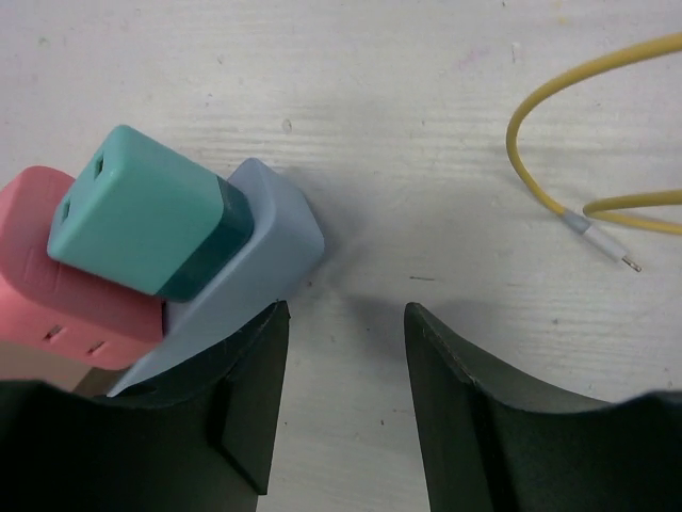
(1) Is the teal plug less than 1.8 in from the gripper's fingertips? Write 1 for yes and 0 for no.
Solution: 0
